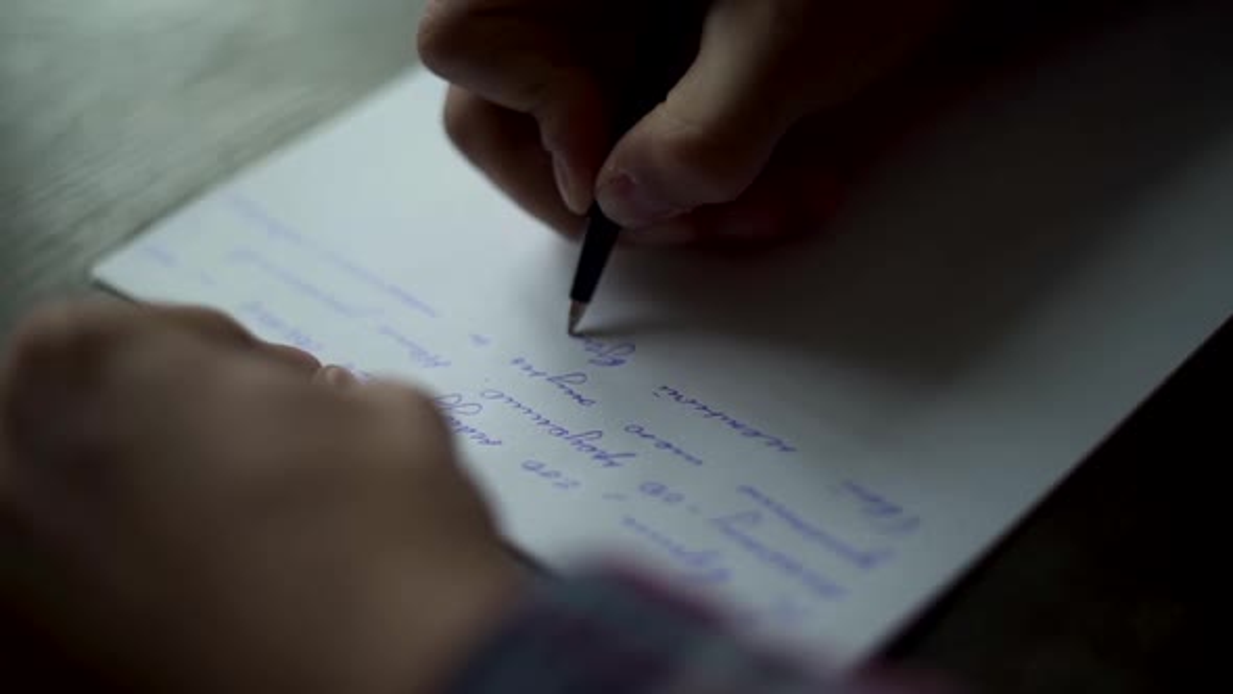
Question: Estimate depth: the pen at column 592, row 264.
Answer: ~41.0 centimeters

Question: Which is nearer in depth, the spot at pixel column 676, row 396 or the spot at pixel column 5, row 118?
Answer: the spot at pixel column 676, row 396

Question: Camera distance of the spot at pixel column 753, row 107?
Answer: ~38.1 centimeters

